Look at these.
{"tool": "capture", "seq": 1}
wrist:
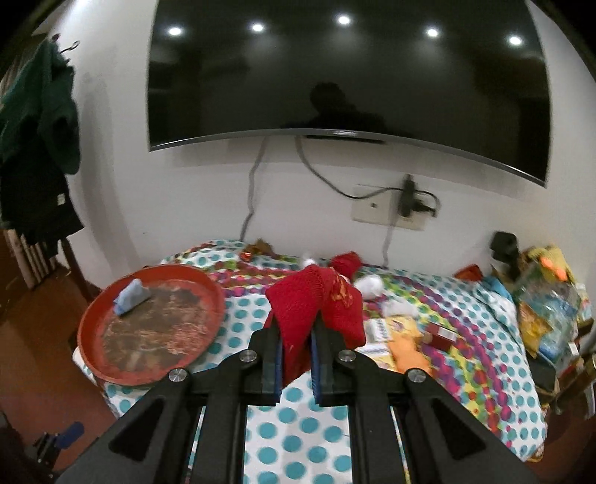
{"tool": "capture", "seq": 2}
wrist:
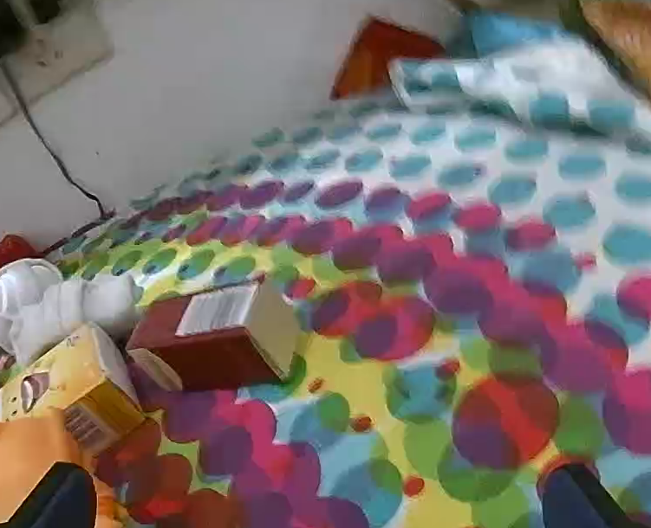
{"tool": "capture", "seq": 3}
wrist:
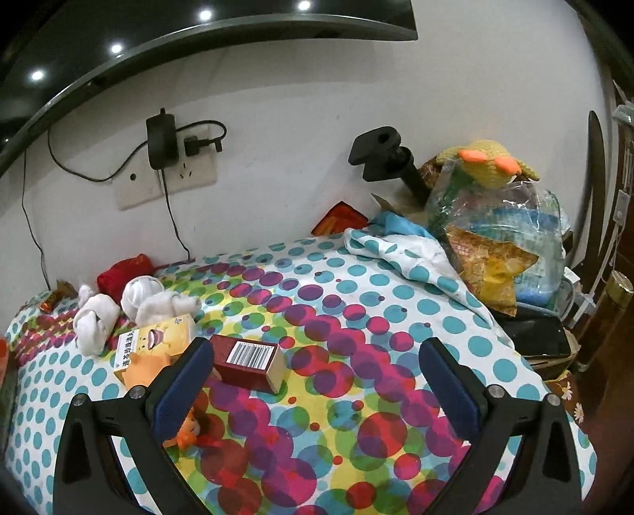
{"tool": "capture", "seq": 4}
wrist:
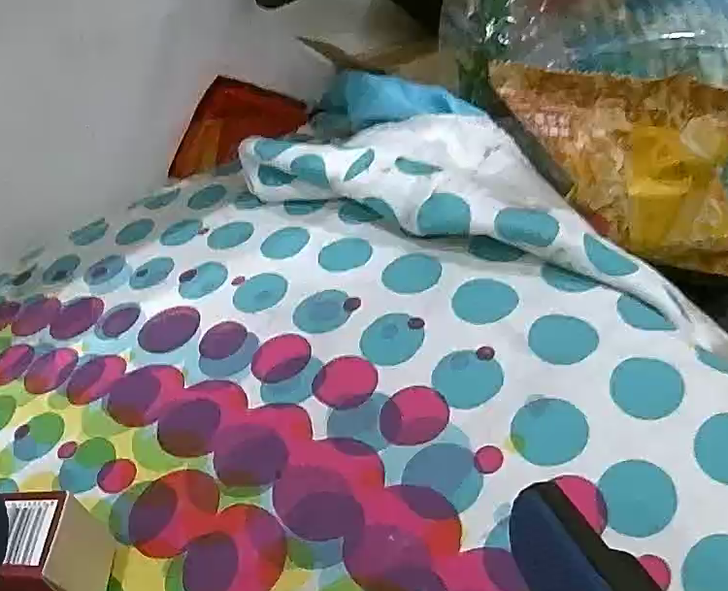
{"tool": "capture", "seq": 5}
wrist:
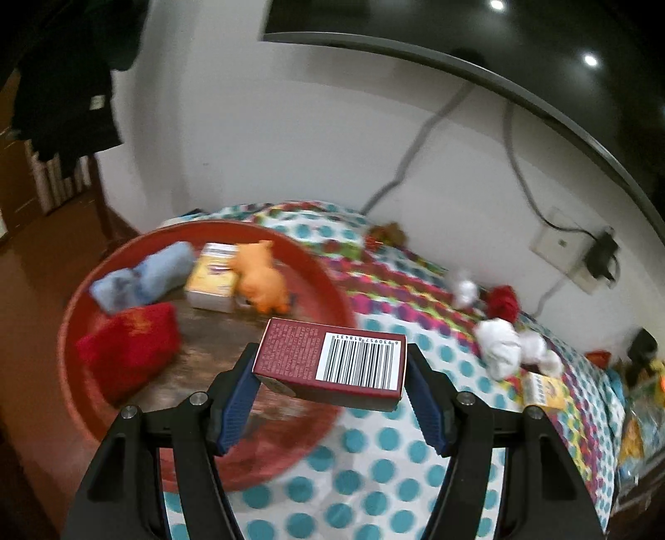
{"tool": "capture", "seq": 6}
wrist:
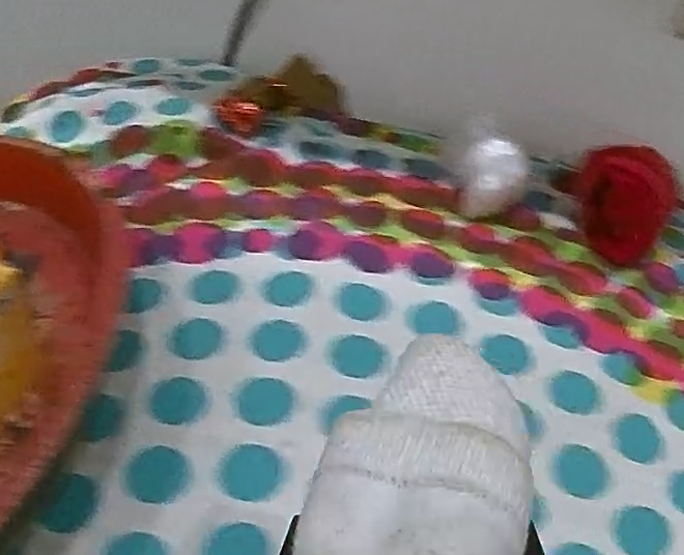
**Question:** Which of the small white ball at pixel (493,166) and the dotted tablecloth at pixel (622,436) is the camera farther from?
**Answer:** The small white ball

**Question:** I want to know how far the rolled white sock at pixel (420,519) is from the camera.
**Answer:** 91 mm

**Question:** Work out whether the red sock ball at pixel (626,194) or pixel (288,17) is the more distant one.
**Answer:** Pixel (288,17)

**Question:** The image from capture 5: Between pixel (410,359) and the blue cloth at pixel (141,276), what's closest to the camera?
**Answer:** Pixel (410,359)

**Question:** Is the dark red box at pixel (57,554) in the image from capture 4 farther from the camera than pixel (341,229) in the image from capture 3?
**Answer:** No

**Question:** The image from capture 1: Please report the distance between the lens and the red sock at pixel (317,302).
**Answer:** 103 mm

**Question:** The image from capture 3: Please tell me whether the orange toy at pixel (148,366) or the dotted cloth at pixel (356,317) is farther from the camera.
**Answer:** The dotted cloth

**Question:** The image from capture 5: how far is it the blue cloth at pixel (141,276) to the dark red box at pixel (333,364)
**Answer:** 268 mm

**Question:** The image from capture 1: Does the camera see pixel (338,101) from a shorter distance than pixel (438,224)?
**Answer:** Yes

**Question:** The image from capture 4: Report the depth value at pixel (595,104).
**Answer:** 220 mm

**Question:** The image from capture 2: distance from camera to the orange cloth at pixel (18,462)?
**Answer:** 153 mm

